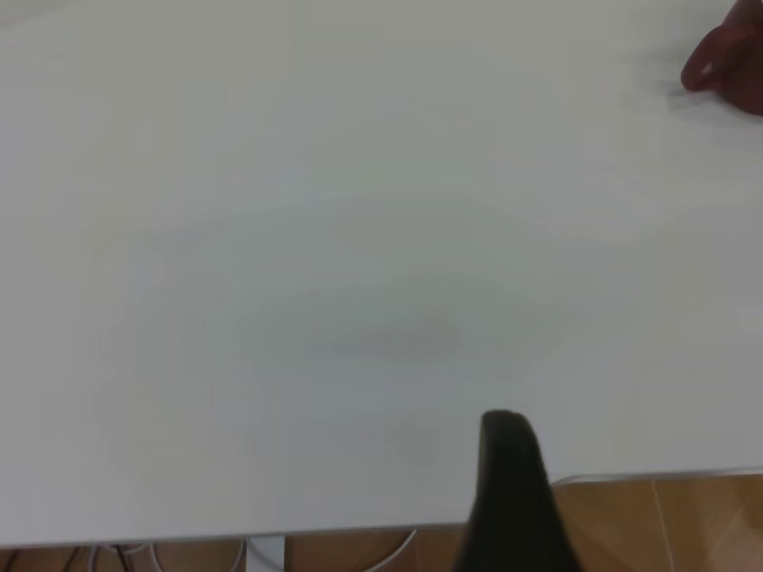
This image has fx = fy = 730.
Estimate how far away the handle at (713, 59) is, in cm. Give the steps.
Real span ≈ 5.6 cm
Endpoints: (689, 91), (738, 26)
Apparent span = √((738 − 689)² + (91 − 26)²) = 81 px
Depth = focal length × real span / apparent span = 730 × 5.6 / 81 = 50.5 cm
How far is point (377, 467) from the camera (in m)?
0.44
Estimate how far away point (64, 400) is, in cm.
46.4
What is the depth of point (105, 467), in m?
0.44
